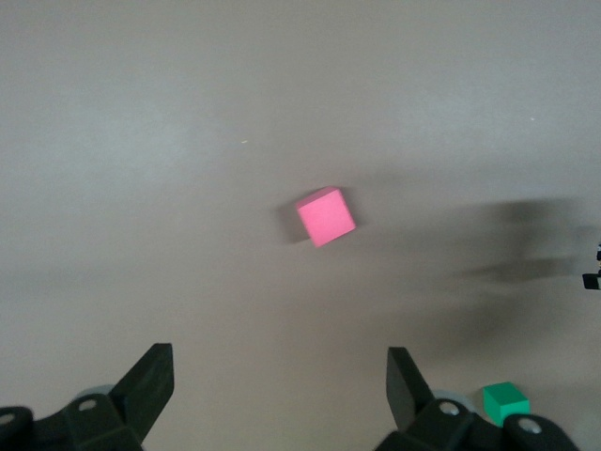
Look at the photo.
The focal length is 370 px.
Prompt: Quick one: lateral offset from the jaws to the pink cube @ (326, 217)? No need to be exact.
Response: Right 4cm.

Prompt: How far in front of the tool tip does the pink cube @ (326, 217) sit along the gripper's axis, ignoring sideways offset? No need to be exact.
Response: 33cm.

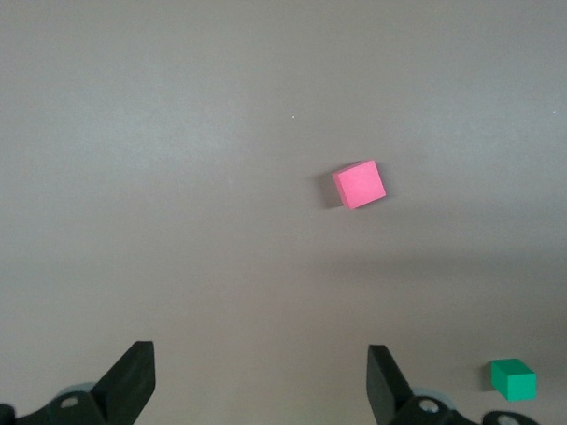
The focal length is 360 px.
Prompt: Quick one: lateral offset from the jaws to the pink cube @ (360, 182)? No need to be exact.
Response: Right 13cm.

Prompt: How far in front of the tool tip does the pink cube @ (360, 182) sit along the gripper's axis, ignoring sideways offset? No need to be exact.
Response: 40cm.

